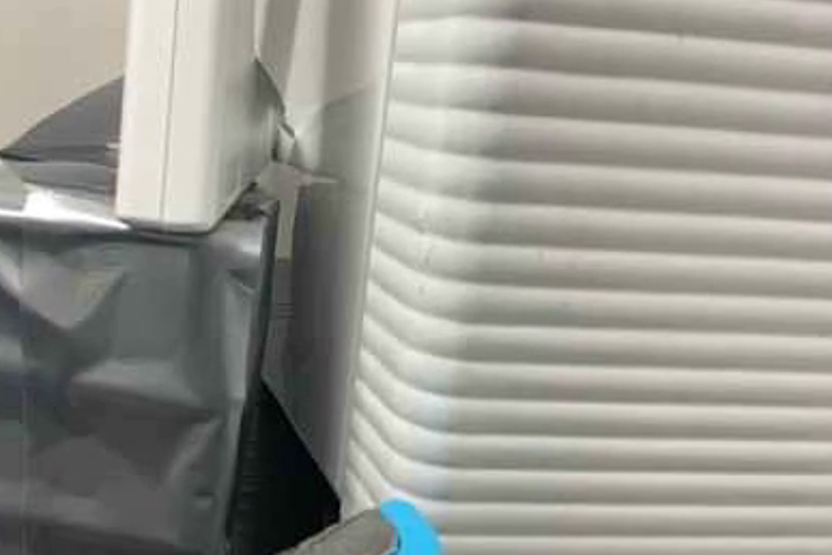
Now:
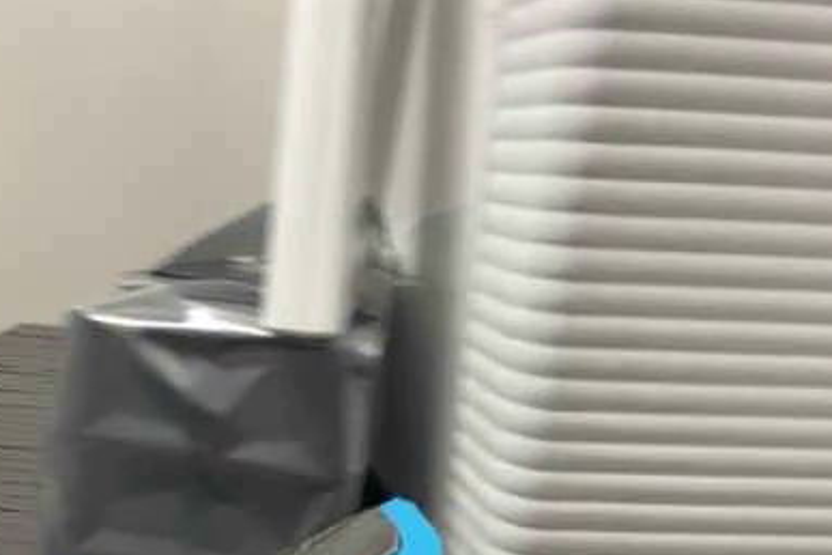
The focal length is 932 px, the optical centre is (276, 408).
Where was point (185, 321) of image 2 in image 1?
[22, 209]
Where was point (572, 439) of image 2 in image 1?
[491, 360]
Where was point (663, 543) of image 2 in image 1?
[592, 482]
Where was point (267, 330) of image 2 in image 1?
[123, 221]
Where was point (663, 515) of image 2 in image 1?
[594, 450]
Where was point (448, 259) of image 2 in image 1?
[355, 151]
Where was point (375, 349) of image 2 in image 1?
[258, 248]
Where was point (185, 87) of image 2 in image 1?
out of view
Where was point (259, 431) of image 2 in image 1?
[117, 348]
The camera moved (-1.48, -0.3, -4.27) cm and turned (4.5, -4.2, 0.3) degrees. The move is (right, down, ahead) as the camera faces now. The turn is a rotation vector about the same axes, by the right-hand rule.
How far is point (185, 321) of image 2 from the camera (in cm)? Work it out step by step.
Match in image 1: (22, 209)
Lens distortion: small
Corrected for the turn = (22, 209) rotated by (-4.5, 4.2, -0.3) degrees = (96, 288)
Parallax in x = 96 − 185 = -89 px
Pixels from centre = 96 − 276 = -180 px
Depth = (focal length × move right − pixels from centre × move ahead) / parallax = (932 × (-1.48) − (-180) × (-4.27)) / (-89) = (-1379.36 − 768.6) / (-89) = -2147.96 / (-89) = 24.1 cm
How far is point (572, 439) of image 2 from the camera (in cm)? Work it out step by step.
Match in image 1: (491, 360)
Lens distortion: small
Corrected for the turn = (491, 360) rotated by (-4.5, 4.2, -0.3) degrees = (564, 432)
Parallax in x = 564 − 572 = -8 px, too small to triangulate
Estimated depth ≈ 22.1 cm
